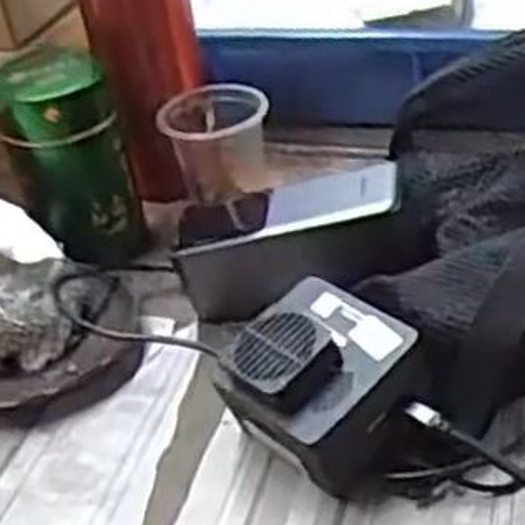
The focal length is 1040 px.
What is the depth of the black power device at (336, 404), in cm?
48.0
